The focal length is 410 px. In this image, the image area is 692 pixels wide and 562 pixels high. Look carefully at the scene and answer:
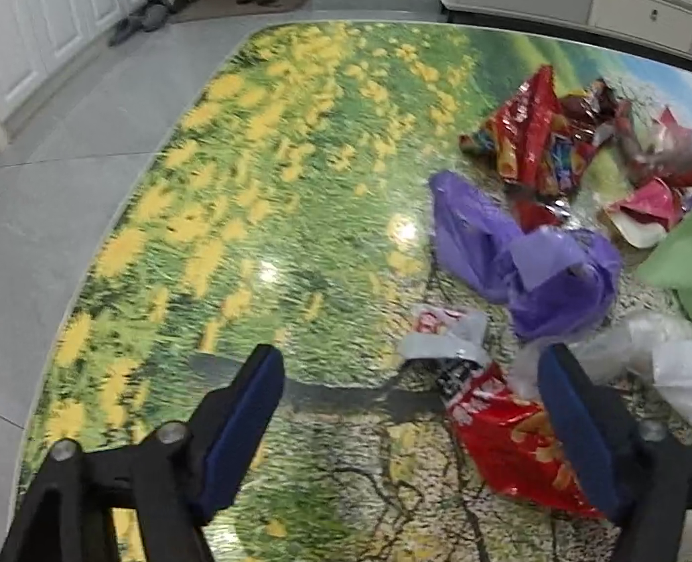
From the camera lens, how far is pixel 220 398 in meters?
0.09

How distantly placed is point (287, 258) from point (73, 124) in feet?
5.07

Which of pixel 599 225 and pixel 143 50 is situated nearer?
pixel 599 225

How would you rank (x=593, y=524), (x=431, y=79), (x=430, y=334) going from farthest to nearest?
1. (x=431, y=79)
2. (x=430, y=334)
3. (x=593, y=524)

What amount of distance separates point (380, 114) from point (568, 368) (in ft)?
0.74

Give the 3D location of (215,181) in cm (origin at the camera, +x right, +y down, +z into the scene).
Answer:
(-8.0, -5.8, 23.5)

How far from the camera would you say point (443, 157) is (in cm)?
23.5

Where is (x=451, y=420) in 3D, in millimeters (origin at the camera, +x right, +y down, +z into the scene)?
(38, 53, 146)

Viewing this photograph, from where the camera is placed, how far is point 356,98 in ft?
0.92

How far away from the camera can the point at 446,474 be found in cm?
13.4

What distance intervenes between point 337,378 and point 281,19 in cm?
200.1

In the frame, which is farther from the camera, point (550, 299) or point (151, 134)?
point (151, 134)

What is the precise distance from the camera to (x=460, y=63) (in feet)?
1.03

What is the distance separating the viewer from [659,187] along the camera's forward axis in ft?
0.55

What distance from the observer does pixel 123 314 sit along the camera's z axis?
7.24 inches

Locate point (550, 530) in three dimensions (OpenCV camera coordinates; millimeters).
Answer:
(68, 93, 115)

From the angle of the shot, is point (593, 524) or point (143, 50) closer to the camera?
point (593, 524)

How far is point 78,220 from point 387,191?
1.00m

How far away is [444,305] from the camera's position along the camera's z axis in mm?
176

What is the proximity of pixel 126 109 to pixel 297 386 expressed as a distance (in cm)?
146.8

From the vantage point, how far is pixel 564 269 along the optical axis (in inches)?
5.28

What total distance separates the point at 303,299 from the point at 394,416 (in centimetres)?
6.6

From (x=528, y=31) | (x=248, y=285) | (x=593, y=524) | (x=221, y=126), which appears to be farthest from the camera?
(x=528, y=31)
